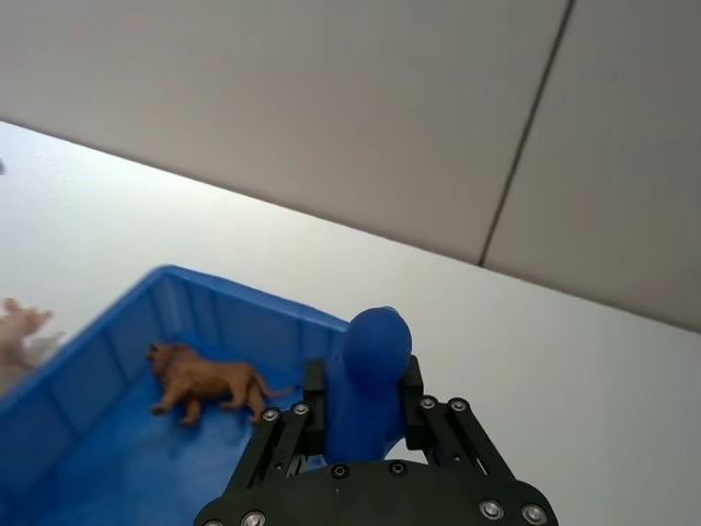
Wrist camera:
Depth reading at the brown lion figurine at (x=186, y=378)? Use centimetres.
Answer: 31.3
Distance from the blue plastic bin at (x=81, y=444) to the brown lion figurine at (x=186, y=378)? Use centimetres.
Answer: 8.2
